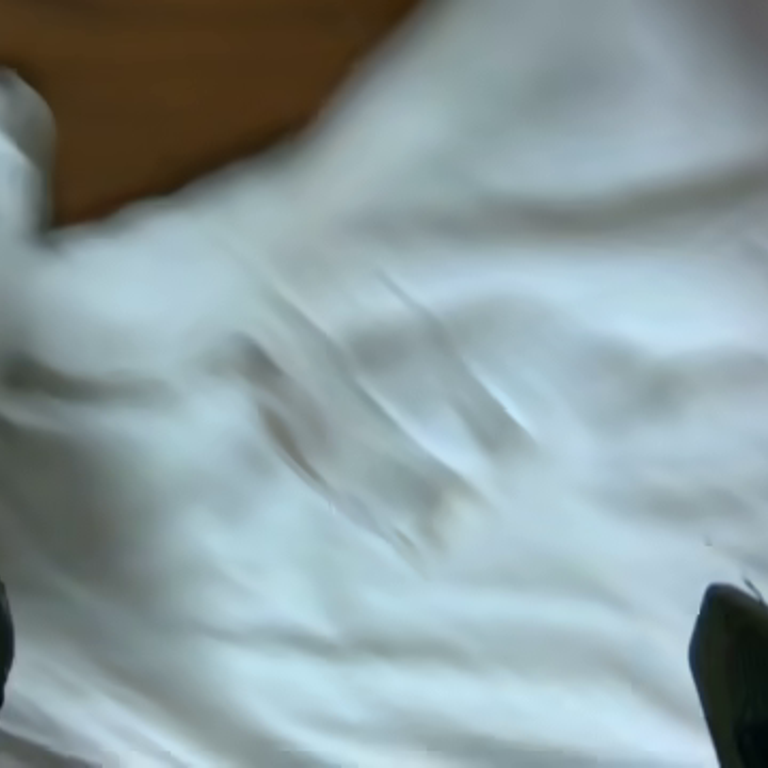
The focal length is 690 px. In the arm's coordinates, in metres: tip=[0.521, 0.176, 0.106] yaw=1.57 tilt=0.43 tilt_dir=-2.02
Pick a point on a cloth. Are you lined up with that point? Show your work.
Cloth: pixel (551, 355)
Spot straight below the gripper: (503, 419)
Error right in the picture ≈ 0.012 m
Error up in the picture ≈ 0.019 m
Picture right, in the arm's axes = (cos(yaw), sin(yaw)) = (cos(1.57), sin(1.57)) = (0.001, 1.000)
Picture up, in the arm's axes = (-sin(yaw), cos(yaw)) = (-1.000, 0.001)
Move = error right * picture right + error up * picture up = 0.012 * (0.001, 1.000) + 0.019 * (-1.000, 0.001) = (-0.019, 0.012) m
Goal = tip + move = (0.521, 0.176) + (-0.019, 0.012) = (0.502, 0.188) m
Distance to move = sqrt((-0.019)^2 + 0.012^2) = 0.022 m
Lined up (within 0.02 m)? 0.022 >= 0.02, so no
